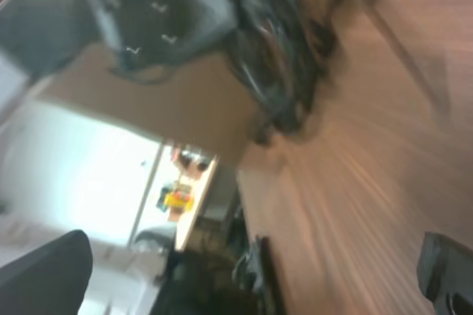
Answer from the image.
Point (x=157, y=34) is 23.7 cm above the tabletop.
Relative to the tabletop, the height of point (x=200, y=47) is 20.8 cm.
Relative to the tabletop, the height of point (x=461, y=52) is 0.0 cm.
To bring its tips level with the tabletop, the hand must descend 17.8 cm.
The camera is 21.1 cm above the tabletop.
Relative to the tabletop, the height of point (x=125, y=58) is 25.4 cm.
